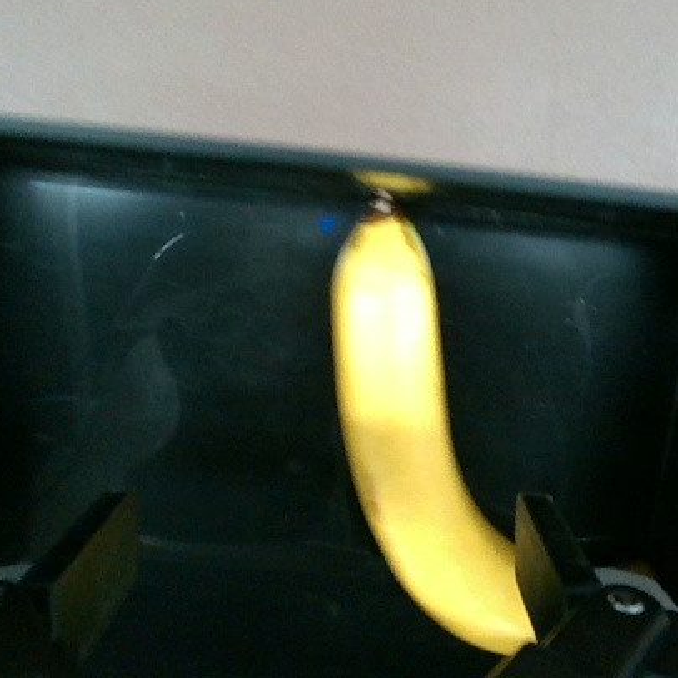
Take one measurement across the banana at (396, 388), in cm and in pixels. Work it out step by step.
Real size ≈ 15.5 cm
Opposite edges: (351, 234), (471, 645)
Size in pixels = √((471 − 351)² + (645 − 234)²) = 428 px
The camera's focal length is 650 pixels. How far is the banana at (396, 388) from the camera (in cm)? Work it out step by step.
Depth = focal length × real size / size in pixels = 650 × 15.5 / 428 = 23.5 cm
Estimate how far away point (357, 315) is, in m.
0.218
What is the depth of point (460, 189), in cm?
17.8
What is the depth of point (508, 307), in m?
0.254
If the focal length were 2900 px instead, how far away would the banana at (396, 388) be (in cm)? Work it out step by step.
Depth = focal length × real size / size in pixels = 2900 × 15.5 / 428 = 105.0 cm
